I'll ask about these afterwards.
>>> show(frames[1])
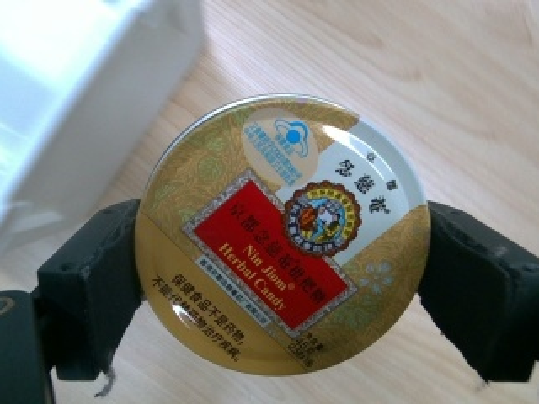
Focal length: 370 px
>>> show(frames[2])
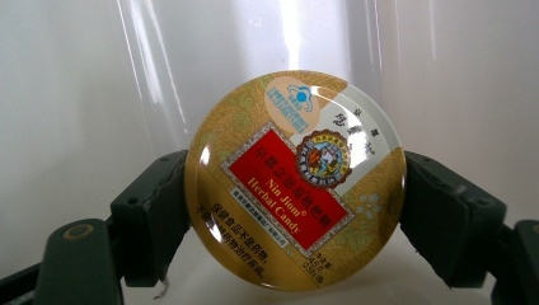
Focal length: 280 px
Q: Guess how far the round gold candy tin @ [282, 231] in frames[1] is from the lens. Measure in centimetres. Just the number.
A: 7.9
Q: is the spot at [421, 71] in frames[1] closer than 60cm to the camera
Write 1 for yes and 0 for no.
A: 1
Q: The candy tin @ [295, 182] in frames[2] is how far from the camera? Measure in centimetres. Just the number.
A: 8.1
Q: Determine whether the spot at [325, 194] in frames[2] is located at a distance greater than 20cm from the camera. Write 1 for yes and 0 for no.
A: 0
